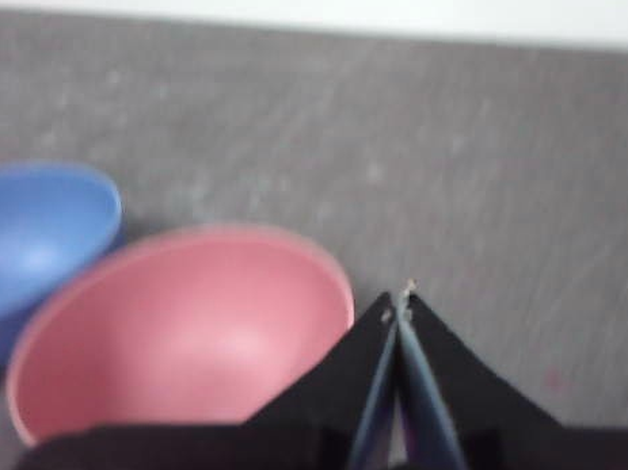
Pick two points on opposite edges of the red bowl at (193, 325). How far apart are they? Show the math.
Real size ≈ 15.0 cm
Edge pixels: (17, 346), (352, 311)
Apparent size = √((352 − 17)² + (346 − 311)²) = 337 px
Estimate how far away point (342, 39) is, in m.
0.772
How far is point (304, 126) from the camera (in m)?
0.585
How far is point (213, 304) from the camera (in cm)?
34.5
